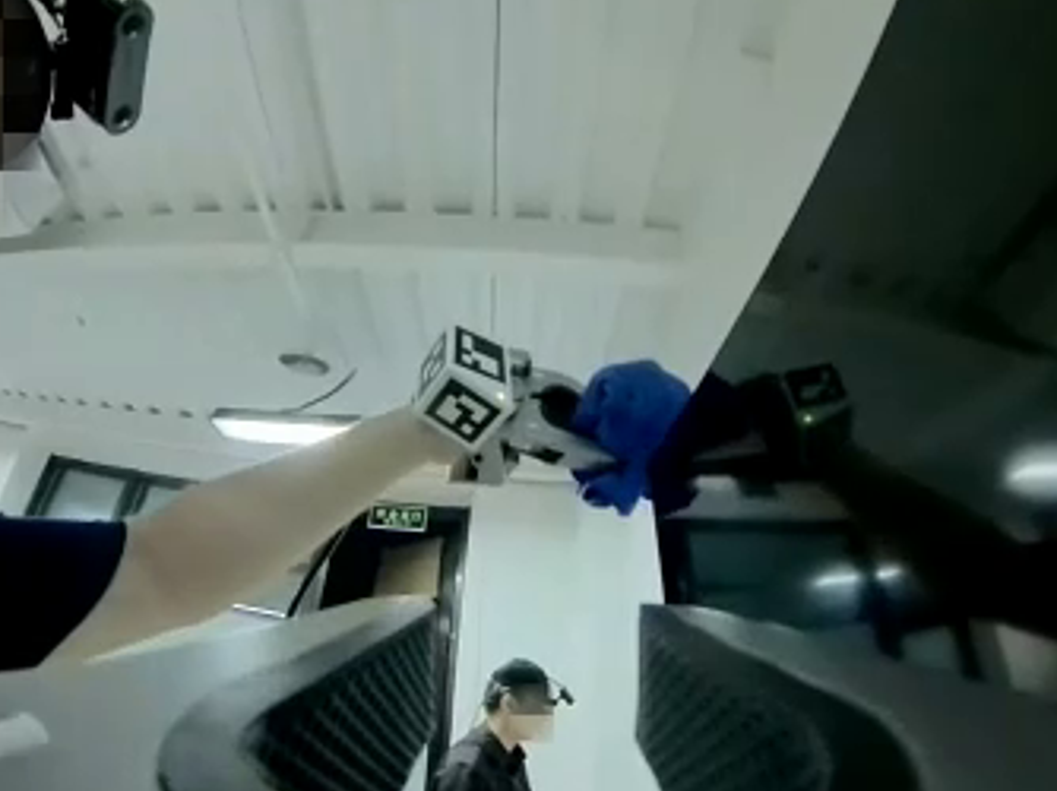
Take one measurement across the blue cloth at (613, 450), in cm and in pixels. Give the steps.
True size ≈ 14.4 cm
Edges: (592, 505), (648, 361)
Size in the image = sqrt((648 - 592)^2 + (505 - 361)^2) = 155 px
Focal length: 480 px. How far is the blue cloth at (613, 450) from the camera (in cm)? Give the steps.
Distance = focal length * true size / size in the image = 480 * 14.4 / 155 = 44.6 cm
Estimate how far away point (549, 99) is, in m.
1.293
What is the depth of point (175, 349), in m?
2.225
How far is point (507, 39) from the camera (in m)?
1.151
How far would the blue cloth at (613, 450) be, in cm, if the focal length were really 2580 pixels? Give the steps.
Distance = focal length * true size / size in the image = 2580 * 14.4 / 155 = 239.7 cm
